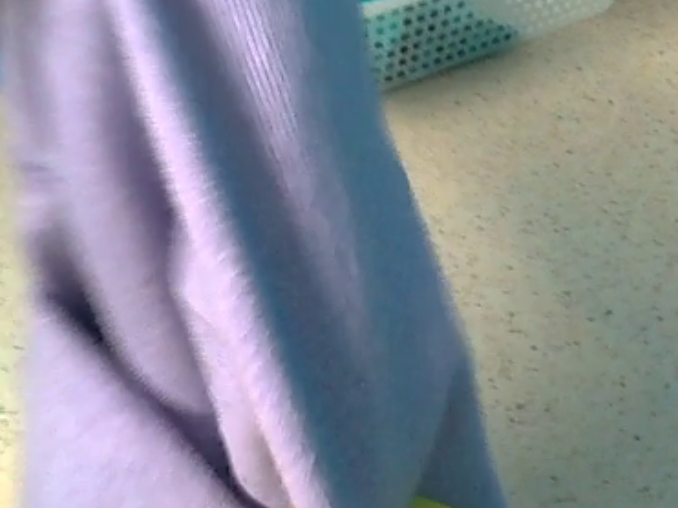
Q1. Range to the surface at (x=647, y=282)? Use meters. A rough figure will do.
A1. About 0.43 meters

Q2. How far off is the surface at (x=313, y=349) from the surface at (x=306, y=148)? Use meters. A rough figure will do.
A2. About 0.02 meters

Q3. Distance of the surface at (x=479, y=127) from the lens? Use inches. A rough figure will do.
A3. About 21 inches

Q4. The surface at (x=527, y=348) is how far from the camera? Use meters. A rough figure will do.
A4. About 0.41 meters

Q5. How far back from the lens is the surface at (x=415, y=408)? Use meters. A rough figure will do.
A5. About 0.08 meters

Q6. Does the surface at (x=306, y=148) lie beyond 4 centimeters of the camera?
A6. Yes

